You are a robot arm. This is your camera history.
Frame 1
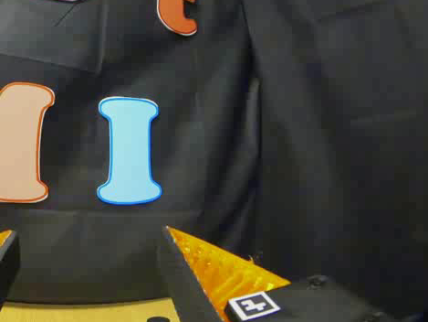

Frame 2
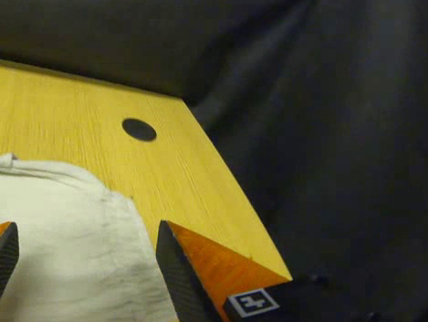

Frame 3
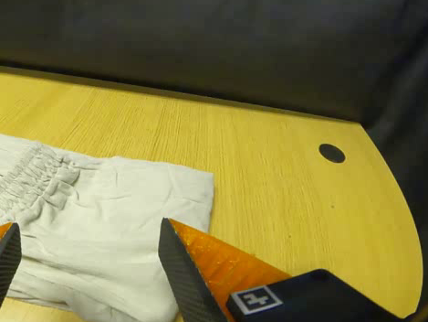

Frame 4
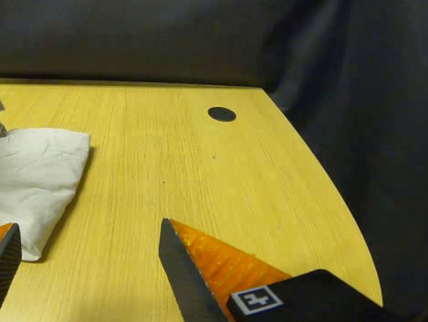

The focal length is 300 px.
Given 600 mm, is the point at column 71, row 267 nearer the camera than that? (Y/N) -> Y
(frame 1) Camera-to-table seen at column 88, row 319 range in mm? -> The table seen at column 88, row 319 has a depth from the camera of 585 mm.
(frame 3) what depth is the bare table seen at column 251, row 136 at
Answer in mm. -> The estimated depth of the bare table seen at column 251, row 136 from the camera is 510 mm.
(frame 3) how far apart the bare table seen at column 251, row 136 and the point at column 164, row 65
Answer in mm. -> The distance separating the bare table seen at column 251, row 136 and the point at column 164, row 65 is roughly 225 mm.
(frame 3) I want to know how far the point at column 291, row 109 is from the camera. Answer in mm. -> The distance from the camera to the point at column 291, row 109 is 613 mm.
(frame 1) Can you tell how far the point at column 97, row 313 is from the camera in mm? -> By my estimate, the point at column 97, row 313 is 628 mm from the camera.
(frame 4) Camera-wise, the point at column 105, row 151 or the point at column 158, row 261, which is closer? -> Of the point at column 105, row 151 and the point at column 158, row 261, the shallower in depth is the point at column 158, row 261.
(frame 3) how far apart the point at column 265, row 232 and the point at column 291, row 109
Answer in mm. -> The Euclidean distance from the point at column 265, row 232 to the point at column 291, row 109 measures 352 mm.
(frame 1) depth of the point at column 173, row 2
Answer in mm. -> The point at column 173, row 2 lies at roughly 803 mm from the camera.
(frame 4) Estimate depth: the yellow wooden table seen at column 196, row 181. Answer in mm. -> The range from the camera to the yellow wooden table seen at column 196, row 181 is 411 mm.
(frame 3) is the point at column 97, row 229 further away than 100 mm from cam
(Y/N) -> Y
